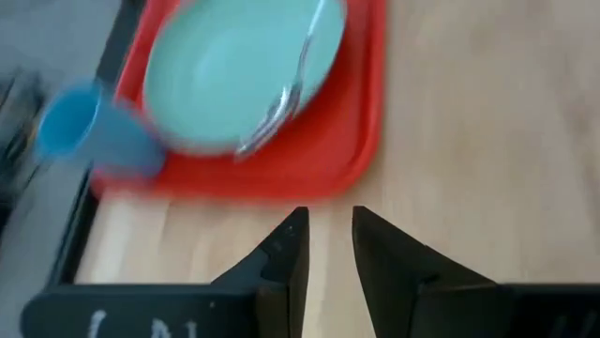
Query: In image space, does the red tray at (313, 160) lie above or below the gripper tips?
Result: above
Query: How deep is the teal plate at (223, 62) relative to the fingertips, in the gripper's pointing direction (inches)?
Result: 11.8 in
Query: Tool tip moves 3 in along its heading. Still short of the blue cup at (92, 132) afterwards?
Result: yep
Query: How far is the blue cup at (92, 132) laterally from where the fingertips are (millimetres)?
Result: left: 194 mm
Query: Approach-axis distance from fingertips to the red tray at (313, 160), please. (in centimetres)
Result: 17.7 cm
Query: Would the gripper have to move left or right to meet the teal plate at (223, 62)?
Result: left
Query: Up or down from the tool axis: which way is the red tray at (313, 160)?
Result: down
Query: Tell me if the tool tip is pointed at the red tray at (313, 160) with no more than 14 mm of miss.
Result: nope
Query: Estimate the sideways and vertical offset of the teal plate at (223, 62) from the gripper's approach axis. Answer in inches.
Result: left: 4.3 in; up: 2.2 in
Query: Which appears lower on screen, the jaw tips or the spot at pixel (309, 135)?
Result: the jaw tips
